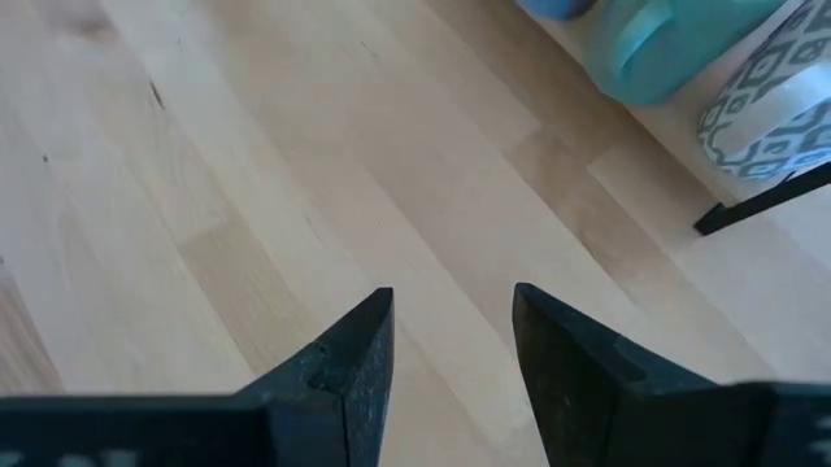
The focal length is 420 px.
what in-plane offset gets the end effector aligned with the patterned mug at 766,122 in the wrist cam view
Give it in cm.
17.0 cm right; 3.5 cm up
Forward distance along the tool axis, fingertips to the patterned mug at 766,122 (cm)?
12.5 cm
